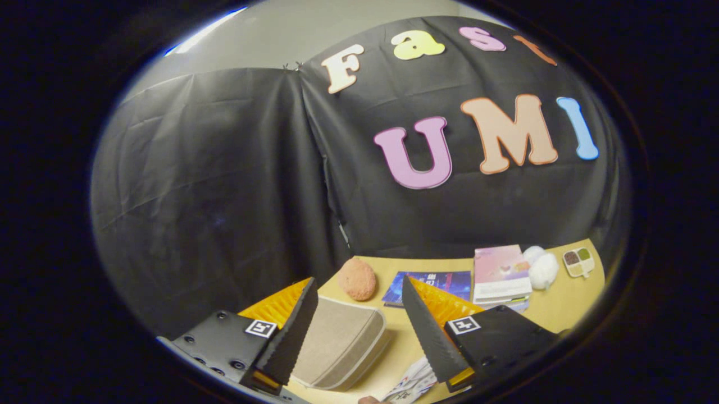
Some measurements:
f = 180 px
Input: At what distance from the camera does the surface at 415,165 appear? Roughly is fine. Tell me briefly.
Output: 699 millimeters from the camera.
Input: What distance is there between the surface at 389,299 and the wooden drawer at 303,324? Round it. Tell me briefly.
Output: The camera can't see the wooden drawer from here.
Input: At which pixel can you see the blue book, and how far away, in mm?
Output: 450,284, 470 millimeters
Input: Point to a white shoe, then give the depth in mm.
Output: I can't see the white shoe here.
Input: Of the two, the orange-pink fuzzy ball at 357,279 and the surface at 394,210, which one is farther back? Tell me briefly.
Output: The surface at 394,210 is further.
